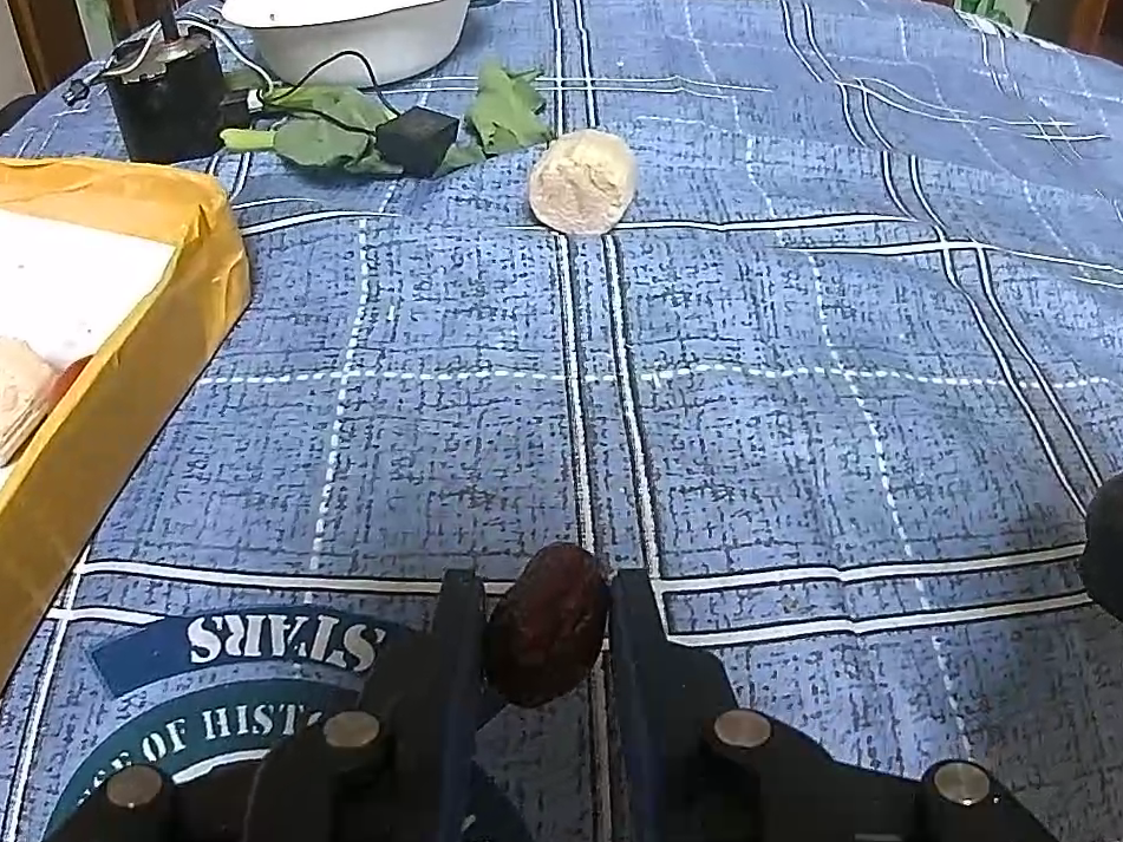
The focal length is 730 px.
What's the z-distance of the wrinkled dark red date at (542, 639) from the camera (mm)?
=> Around 116 mm.
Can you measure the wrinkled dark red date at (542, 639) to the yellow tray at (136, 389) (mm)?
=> Just about 140 mm.
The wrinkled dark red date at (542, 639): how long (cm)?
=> It's about 2.8 cm long.
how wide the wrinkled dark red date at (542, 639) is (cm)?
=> 1.9 cm
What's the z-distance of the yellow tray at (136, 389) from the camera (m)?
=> I'd say 0.183 m.
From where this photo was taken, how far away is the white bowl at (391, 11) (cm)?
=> Maybe 30.5 cm.
